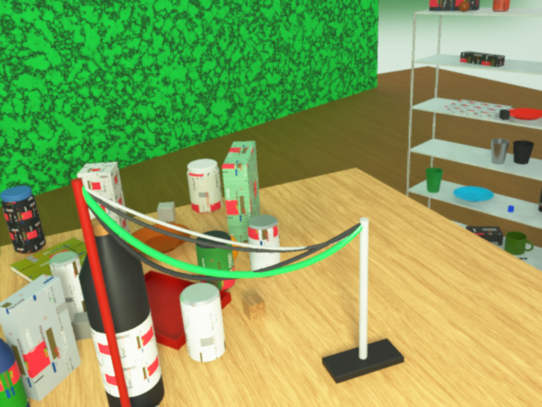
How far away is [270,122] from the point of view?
4.92 m

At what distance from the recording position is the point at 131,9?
3.78 m

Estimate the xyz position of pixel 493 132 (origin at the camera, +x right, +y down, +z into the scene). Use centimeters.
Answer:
(172.7, -54.9, 426.9)

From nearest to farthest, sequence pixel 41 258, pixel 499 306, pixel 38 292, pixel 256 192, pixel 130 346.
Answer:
pixel 130 346 → pixel 38 292 → pixel 499 306 → pixel 41 258 → pixel 256 192

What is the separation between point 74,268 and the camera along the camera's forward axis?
1026 mm

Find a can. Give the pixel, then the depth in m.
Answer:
(263, 236), 1.131 m

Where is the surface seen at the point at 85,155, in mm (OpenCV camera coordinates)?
(-1288, -333, 3823)

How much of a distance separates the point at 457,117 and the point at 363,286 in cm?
422.1

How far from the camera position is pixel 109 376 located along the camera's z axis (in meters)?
0.81

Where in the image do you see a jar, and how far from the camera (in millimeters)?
[23, 220], 1305 millimeters

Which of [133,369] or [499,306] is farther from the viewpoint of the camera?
[499,306]

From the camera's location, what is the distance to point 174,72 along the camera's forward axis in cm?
414.3

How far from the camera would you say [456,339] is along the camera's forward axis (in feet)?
3.13

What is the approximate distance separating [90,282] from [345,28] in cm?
505.3

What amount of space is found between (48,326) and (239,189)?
53.6 centimetres

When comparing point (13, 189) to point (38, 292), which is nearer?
point (38, 292)

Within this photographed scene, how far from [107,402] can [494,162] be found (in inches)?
82.54

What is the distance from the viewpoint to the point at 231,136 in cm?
459.0

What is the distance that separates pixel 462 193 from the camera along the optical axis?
2.70 meters
